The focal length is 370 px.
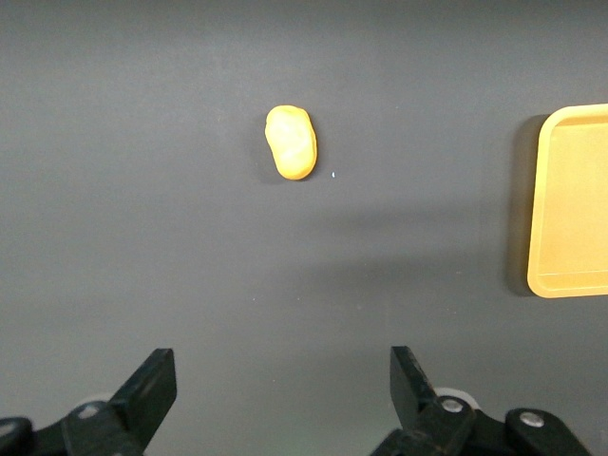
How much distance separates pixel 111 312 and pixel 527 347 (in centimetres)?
65.9

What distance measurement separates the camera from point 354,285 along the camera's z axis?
1.828 ft

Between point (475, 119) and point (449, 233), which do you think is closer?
point (475, 119)

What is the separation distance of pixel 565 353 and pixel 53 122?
33.09 inches

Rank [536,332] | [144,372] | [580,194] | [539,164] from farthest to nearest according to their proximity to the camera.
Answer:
[536,332]
[580,194]
[539,164]
[144,372]

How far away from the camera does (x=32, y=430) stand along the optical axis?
10.2 cm

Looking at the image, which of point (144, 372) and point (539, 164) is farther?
point (539, 164)

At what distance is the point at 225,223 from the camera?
0.534 metres

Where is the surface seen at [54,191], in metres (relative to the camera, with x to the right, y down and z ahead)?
(-0.361, -0.058, 0.521)

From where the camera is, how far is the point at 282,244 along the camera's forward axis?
0.542m

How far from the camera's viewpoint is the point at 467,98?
1.604 ft

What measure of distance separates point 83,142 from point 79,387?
1.308 feet

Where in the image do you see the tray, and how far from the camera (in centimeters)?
(570,199), 51.6 centimeters

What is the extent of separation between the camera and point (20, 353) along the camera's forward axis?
1.932 feet

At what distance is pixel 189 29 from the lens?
0.469 m

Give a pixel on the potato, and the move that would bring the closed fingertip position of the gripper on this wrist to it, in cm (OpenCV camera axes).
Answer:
[291, 142], offset (-1.0, -17.5, 29.8)

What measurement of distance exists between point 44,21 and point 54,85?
0.247ft

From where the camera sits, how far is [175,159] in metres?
0.510

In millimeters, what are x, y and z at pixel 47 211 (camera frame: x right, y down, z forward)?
(-376, -30, 529)
